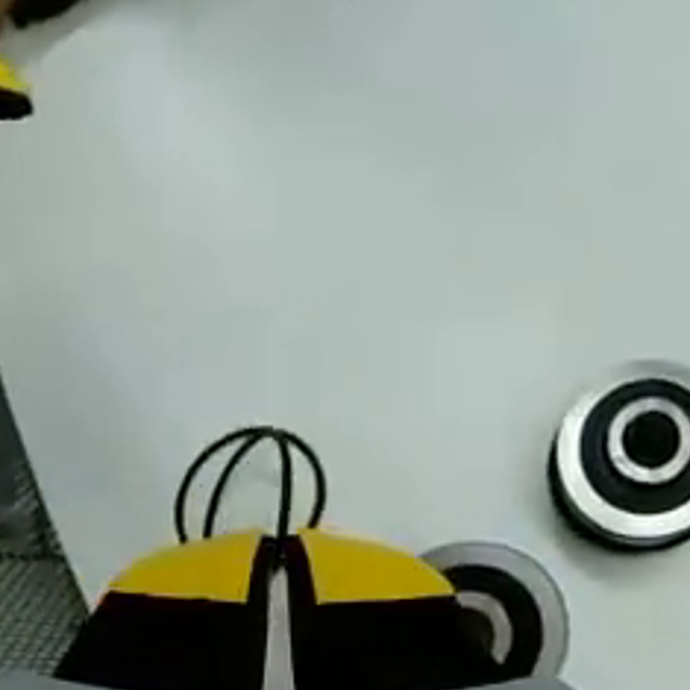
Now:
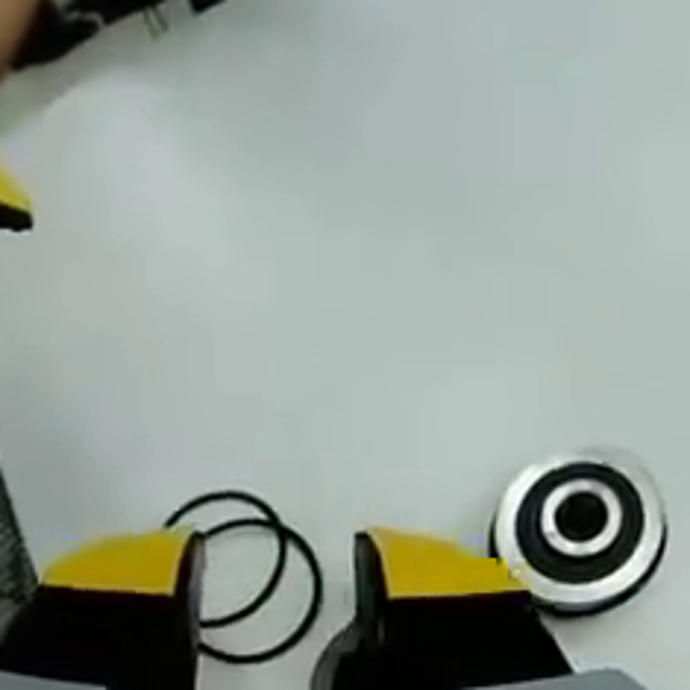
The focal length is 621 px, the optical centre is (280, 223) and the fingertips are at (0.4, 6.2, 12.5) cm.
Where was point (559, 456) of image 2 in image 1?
[624, 374]
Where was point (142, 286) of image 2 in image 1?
[155, 217]
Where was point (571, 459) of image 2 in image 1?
[637, 377]
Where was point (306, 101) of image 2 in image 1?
[318, 26]
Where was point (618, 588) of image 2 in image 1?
out of view
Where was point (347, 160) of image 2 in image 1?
[365, 81]
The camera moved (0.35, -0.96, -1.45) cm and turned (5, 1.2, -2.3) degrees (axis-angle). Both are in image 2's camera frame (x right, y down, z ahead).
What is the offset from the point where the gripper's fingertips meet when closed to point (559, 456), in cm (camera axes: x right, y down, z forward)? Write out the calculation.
In image 1: (624, 374)
Lens distortion: too large to triangulate
Depth by eye ≈ 13.4 cm
Right of the camera ≈ 6.9 cm
Down from the camera ≈ 5.7 cm
From the fingertips = (right, down, depth) - fingertips = (6.9, 5.7, 13.4) - (0.4, 6.2, 12.5) = (6.5, -0.5, 0.9) cm
Between the fingers? no
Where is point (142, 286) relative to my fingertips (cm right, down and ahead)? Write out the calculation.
In image 1: (155, 217)
Lens distortion: too large to triangulate
Depth by eye ≈ 27.1 cm
Right of the camera ≈ -6.2 cm
Down from the camera ≈ 2.8 cm
From the fingertips = (right, down, depth) - fingertips = (-6.2, 2.8, 27.1) - (0.4, 6.2, 12.5) = (-6.6, -3.4, 14.6) cm
Between the fingers? no
